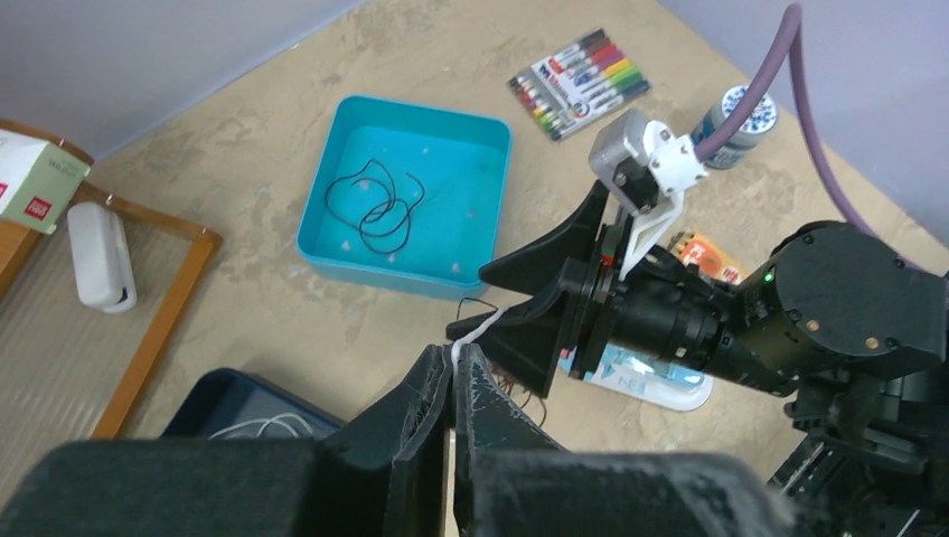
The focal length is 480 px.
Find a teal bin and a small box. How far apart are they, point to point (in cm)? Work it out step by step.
Teal bin: at (440, 150), depth ≈ 54.2 cm
Small box: at (40, 172), depth ≈ 31.0 cm
Difference in the image plane ≈ 25.1 cm
Depth difference = 54.2 − 31.0 = 23.2 cm
Total distance = √(difference in the image plane² + depth difference²) = √(25.1² + 23.2²) = 34.2 cm
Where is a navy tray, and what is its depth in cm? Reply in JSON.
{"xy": [232, 397], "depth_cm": 45.1}
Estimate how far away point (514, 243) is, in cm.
51.7
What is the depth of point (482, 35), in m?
0.596
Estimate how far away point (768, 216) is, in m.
0.542
